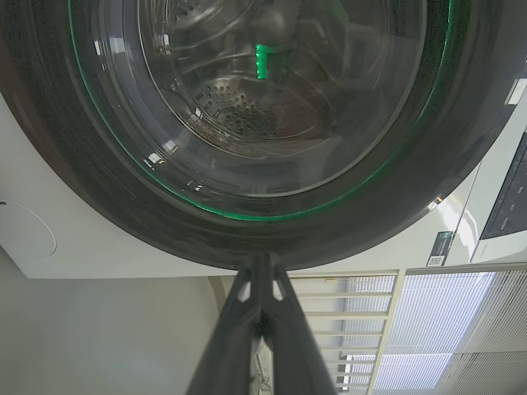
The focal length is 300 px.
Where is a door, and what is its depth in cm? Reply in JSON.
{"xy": [261, 231], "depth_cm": 36.9}
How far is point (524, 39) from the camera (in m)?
0.219
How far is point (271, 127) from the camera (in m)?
0.361
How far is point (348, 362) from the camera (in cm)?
204.0
